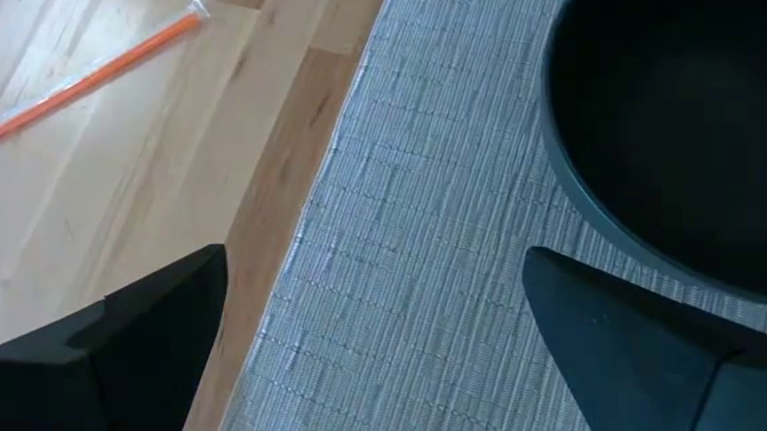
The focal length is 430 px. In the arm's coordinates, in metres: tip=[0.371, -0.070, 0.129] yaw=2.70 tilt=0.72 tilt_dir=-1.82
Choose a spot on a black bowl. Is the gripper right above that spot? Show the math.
Black bowl: pixel (656, 64)
Where the gripper would land: (404, 313)
Offset right in the picture: about 0.126 m
Offset up in the picture: about 0.109 m
Picture right, in the arm's axes = (cos(yaw), sin(yaw)) = (cos(2.70), sin(2.70)) = (-0.904, 0.427)
Picture up, in the arm's axes = (-sin(yaw), cos(yaw)) = (-0.427, -0.904)
Move = offset right * picture right + offset up * picture up = 0.126 * (-0.904, 0.427) + 0.109 * (-0.427, -0.904) = (-0.160, -0.045) m
Goal = tip + move = (0.371, -0.070) + (-0.160, -0.045) = (0.211, -0.115) m
Distance to move = sqrt((-0.160)^2 + (-0.045)^2) = 0.166 m
Lined up (within 0.02 m)? 0.166 >= 0.02, so no
